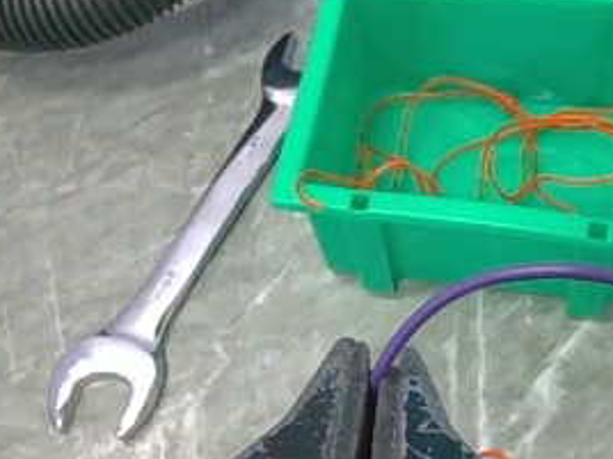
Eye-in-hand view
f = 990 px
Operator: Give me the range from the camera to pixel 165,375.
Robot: Pixel 165,375 sits about 0.439 m away.
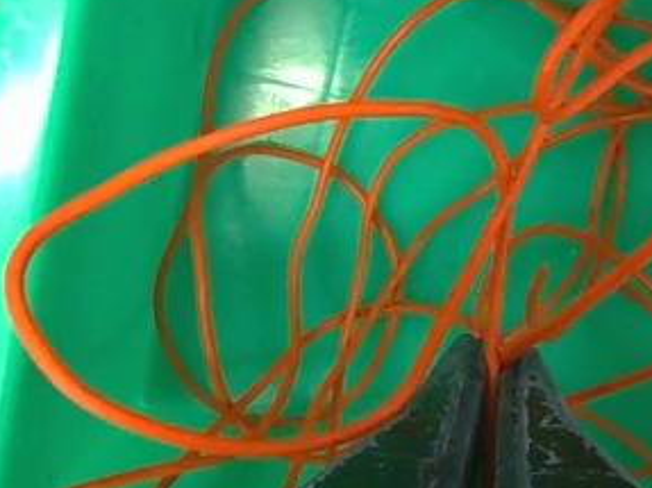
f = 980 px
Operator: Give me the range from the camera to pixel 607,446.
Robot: Pixel 607,446 sits about 0.202 m away.
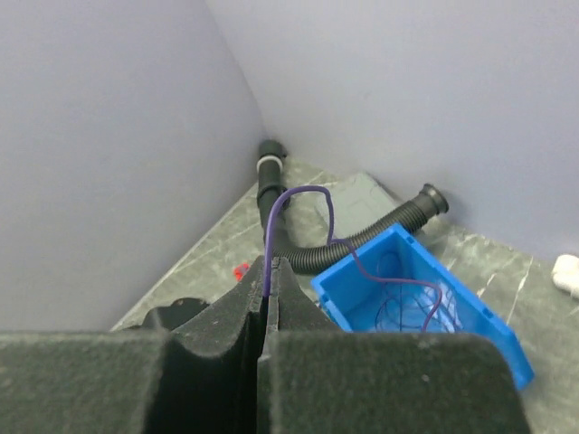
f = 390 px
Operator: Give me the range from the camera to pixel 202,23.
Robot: Pixel 202,23 sits about 0.703 m away.
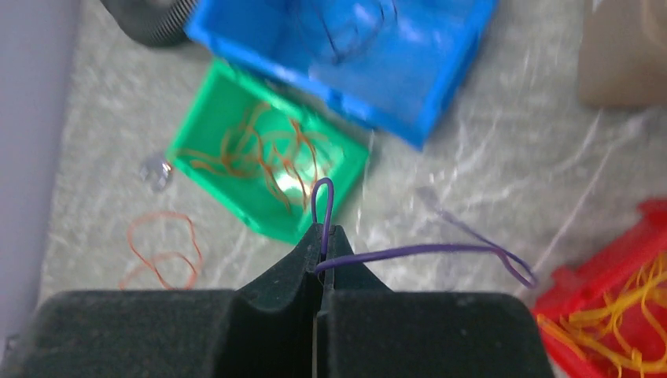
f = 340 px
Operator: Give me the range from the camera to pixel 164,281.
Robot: Pixel 164,281 sits about 0.459 m away.
